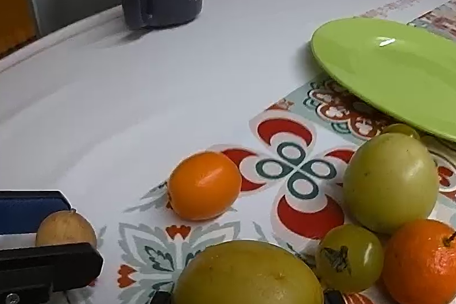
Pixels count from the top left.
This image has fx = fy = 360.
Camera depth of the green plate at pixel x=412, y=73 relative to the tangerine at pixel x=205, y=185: farther.
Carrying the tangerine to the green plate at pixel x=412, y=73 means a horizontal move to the right in the frame.
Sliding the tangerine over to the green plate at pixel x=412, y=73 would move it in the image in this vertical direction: up.
